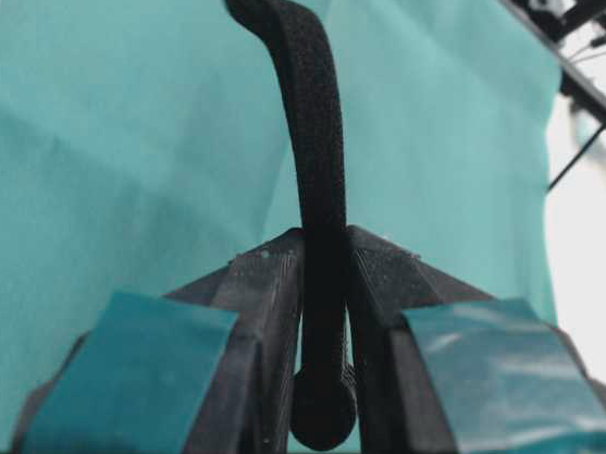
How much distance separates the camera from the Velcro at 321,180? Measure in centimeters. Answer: Approximately 14.5cm.
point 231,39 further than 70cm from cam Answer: no
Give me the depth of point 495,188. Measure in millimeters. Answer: Roughly 602mm from the viewpoint.
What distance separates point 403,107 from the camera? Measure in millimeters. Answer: Maybe 565mm.
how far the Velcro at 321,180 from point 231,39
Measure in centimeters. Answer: The distance is about 35.4cm.
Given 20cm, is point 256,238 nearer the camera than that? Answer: no
